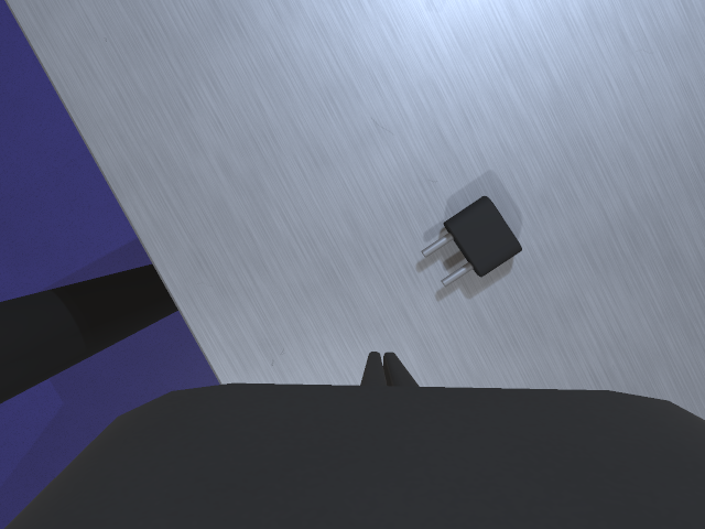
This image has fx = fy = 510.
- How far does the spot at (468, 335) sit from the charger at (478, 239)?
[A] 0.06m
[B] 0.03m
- A
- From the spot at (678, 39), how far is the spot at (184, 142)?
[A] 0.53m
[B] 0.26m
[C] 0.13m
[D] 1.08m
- B
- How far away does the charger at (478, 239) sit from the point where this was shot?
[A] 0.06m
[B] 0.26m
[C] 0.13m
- B
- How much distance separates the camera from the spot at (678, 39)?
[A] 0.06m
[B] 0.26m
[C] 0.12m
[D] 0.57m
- B
